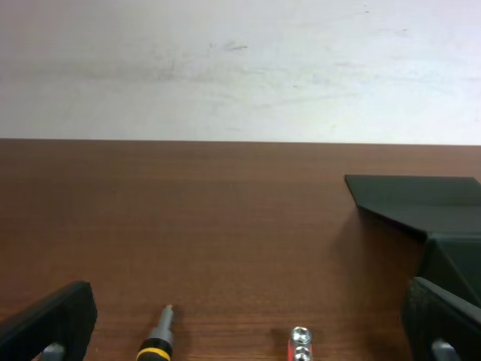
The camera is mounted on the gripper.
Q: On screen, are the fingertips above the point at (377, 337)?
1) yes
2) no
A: 1)
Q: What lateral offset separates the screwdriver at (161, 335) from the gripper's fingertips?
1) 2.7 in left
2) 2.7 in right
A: 1)
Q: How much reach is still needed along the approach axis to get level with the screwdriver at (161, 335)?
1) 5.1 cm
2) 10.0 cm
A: 2)
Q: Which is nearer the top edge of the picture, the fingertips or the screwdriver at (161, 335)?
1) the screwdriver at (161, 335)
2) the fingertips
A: 2)
